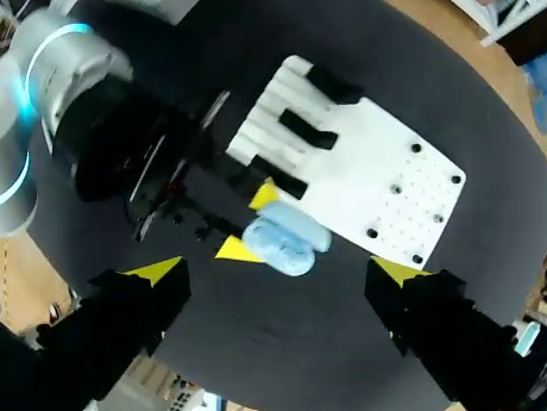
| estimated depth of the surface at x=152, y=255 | 30.7 centimetres |
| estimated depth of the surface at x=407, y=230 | 28.7 centimetres |
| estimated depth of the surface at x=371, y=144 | 27.8 centimetres |
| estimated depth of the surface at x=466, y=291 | 29.9 centimetres |
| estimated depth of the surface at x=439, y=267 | 29.6 centimetres |
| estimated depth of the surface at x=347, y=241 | 29.5 centimetres |
